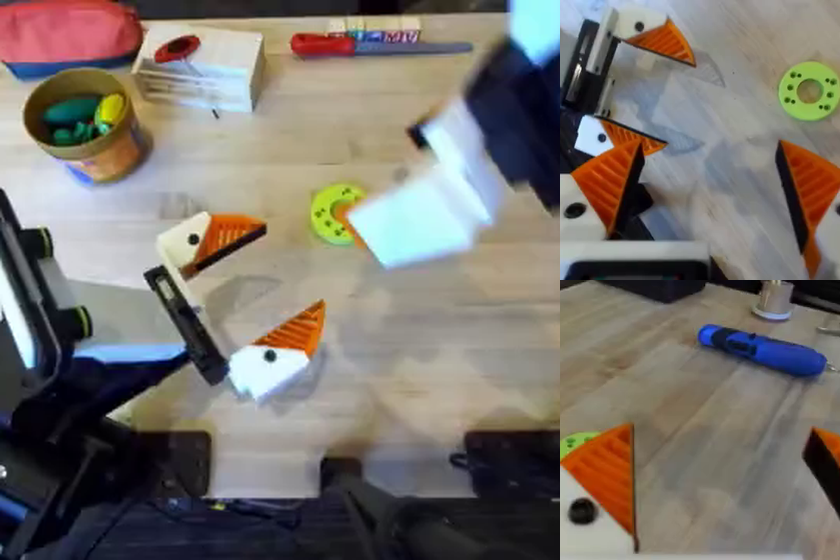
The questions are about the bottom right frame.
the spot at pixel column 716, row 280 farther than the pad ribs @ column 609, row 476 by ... 1600 mm.
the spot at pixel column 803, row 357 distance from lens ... 609 mm.
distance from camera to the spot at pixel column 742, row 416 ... 519 mm.
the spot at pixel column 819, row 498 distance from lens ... 420 mm.
